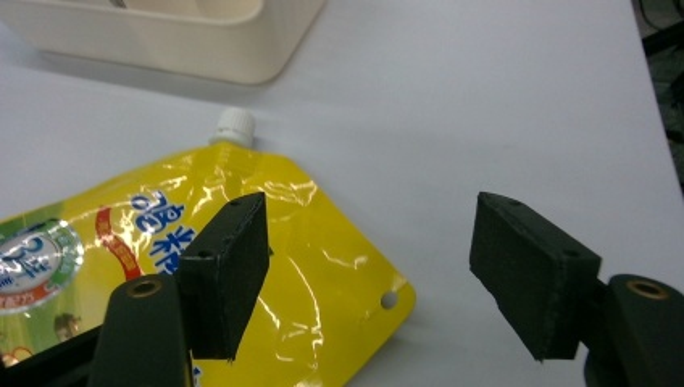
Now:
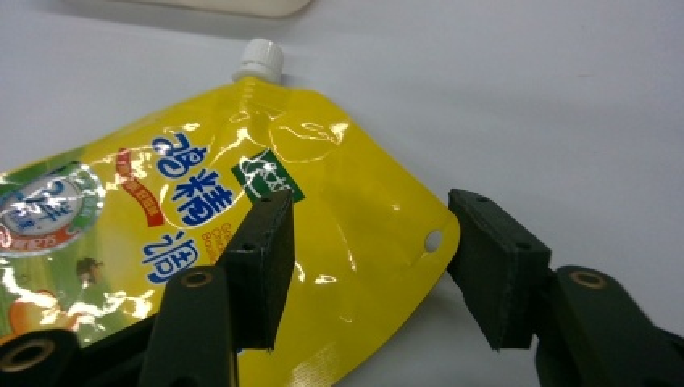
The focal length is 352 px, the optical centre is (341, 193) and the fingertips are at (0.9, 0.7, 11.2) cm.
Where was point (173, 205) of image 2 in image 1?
[150, 260]
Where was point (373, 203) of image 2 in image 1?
[335, 262]
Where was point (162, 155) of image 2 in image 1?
[140, 212]
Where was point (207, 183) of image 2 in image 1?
[184, 239]
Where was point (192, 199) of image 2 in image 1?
[169, 254]
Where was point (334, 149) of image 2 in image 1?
[300, 209]
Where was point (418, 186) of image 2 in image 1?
[375, 251]
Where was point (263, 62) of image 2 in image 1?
[237, 129]
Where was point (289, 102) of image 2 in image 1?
[260, 164]
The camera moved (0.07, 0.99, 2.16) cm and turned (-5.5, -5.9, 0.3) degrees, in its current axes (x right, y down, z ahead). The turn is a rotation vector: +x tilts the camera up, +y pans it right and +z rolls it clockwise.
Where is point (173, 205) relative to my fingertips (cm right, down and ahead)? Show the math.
Match in image 1: (150, 260)
Lens distortion: small
With the camera's turn undone = (150, 260) rotated by (5.5, 5.9, -0.3) degrees = (197, 224)
Parallax in x = 197 - 173 = 24 px
Pixels from centre = 197 - 341 = -144 px
Depth = (focal length * move right - pixels from centre * move ahead) / parallax = (352 * 0.07 - (-144) * 2.16) / 24 = (24.64 - (-311.04)) / 24 = 335.68 / 24 = 14.0 cm
Right of the camera = (x - centre x) * depth / focal length = (173 - 341) * 14.0 / 352 = -6.7 cm
Down from the camera = (y - centre y) * depth / focal length = (205 - 193) * 14.0 / 352 = 0.5 cm
From the fingertips = (right, down, depth) - fingertips = (-6.7, 0.5, 14.0) - (0.9, 0.7, 11.2) = (-7.6, -0.2, 2.8) cm
Between the fingers? no
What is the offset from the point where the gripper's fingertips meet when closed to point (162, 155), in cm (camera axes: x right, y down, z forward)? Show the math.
Match in image 1: (140, 212)
Lens distortion: small
With the camera's turn undone = (140, 212) rotated by (5.5, 5.9, -0.3) degrees = (186, 179)
Parallax in x = 186 - 162 = 24 px
Pixels from centre = 186 - 341 = -155 px
Depth = (focal length * move right - pixels from centre * move ahead) / parallax = (352 * 0.07 - (-155) * 2.16) / 24 = (24.64 - (-334.8)) / 24 = 359.44 / 24 = 15.0 cm
Right of the camera = (x - centre x) * depth / focal length = (162 - 341) * 15.0 / 352 = -7.6 cm
Down from the camera = (y - centre y) * depth / focal length = (155 - 193) * 15.0 / 352 = -1.6 cm
From the fingertips = (right, down, depth) - fingertips = (-7.6, -1.6, 15.0) - (0.9, 0.7, 11.2) = (-8.5, -2.3, 3.8) cm
Between the fingers? no
